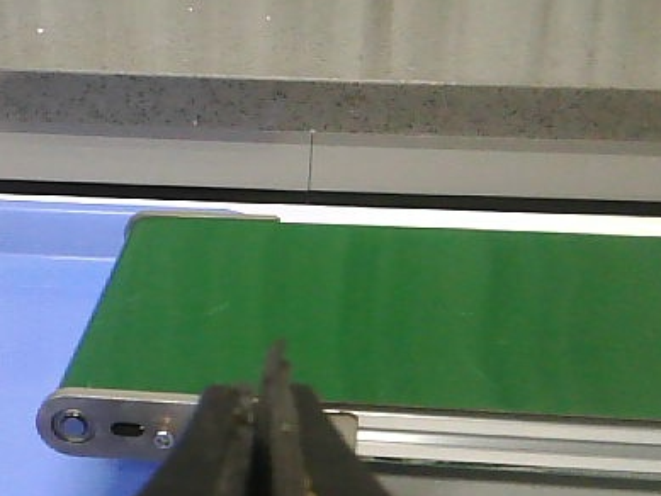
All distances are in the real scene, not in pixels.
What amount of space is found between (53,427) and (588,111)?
43.7 cm

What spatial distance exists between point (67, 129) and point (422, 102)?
0.834ft

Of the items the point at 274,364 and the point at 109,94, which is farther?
the point at 109,94

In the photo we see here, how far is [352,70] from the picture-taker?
1.965ft

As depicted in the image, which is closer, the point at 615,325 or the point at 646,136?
the point at 615,325

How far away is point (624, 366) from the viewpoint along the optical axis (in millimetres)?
335

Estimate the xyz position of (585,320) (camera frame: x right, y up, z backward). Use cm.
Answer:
(10.7, -3.1, -36.5)

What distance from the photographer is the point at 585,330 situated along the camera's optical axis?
358 millimetres

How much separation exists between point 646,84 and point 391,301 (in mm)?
326

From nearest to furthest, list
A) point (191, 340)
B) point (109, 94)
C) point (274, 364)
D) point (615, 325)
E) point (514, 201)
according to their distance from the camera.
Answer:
1. point (274, 364)
2. point (191, 340)
3. point (615, 325)
4. point (109, 94)
5. point (514, 201)

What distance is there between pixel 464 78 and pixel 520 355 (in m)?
0.302

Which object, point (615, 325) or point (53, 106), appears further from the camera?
point (53, 106)

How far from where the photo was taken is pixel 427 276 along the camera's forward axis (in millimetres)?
393

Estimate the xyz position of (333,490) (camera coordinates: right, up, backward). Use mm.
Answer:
(0, -25, -87)

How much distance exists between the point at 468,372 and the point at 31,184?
411mm

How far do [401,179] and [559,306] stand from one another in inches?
10.43

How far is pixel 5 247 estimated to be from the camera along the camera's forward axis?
1.695ft

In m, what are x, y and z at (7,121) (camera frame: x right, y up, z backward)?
(-0.232, 0.091, -0.583)

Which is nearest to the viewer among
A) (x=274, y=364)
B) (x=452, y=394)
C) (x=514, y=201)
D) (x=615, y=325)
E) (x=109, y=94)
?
(x=274, y=364)

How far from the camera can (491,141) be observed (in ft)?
1.991

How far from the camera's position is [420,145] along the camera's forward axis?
608 millimetres

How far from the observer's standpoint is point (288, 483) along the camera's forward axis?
89 mm

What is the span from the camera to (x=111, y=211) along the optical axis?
517mm
